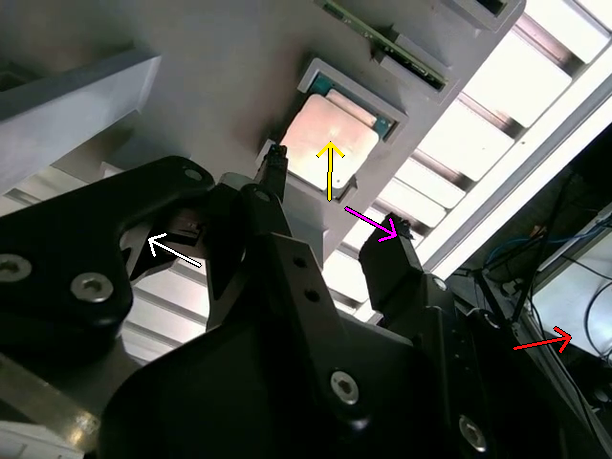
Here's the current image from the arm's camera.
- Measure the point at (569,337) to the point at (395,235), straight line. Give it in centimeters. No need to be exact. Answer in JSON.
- {"value_cm": 151}
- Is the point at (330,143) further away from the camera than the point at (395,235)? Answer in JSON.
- {"value": true}
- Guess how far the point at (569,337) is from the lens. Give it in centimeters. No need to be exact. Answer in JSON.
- {"value_cm": 130}
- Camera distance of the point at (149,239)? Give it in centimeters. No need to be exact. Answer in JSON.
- {"value_cm": 10}
